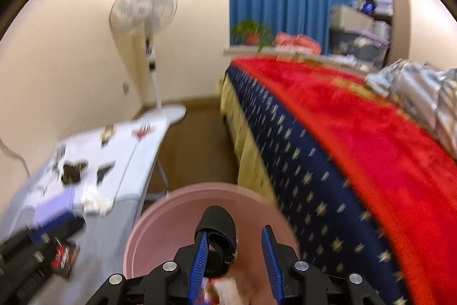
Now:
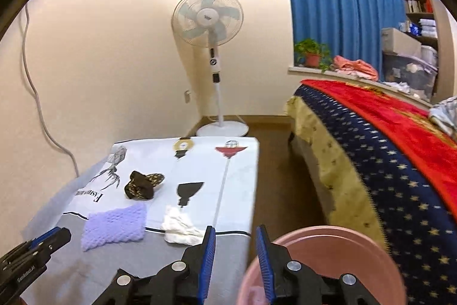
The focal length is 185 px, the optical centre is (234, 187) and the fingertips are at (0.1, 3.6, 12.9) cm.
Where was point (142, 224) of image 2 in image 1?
[70, 204]
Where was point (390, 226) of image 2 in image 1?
[275, 179]
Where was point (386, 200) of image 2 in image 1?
[269, 154]
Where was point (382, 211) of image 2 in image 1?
[268, 166]
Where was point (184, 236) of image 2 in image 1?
[93, 207]
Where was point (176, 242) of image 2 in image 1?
[88, 212]
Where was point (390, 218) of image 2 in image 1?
[274, 171]
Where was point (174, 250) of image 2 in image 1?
[88, 219]
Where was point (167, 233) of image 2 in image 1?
[84, 207]
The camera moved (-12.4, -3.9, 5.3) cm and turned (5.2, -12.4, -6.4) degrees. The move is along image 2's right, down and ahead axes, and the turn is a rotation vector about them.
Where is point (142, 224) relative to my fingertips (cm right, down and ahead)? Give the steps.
In image 1: (70, 204)
Lens distortion: too large to triangulate
Depth ≈ 28.3 cm
Right of the camera ≈ -15.5 cm
Down from the camera ≈ 6.4 cm
Offset = (right, down, depth) − fingertips = (-15.5, 6.4, 28.3) − (0.1, 3.6, 12.9) = (-15.6, 2.8, 15.4) cm
Between the fingers? no
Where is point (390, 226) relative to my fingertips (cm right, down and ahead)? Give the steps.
In image 1: (275, 179)
Lens distortion: too large to triangulate
Depth ≈ 20.8 cm
Right of the camera ≈ 24.7 cm
Down from the camera ≈ 6.2 cm
Offset = (right, down, depth) − fingertips = (24.7, 6.2, 20.8) − (0.1, 3.6, 12.9) = (24.6, 2.6, 7.9) cm
Between the fingers? no
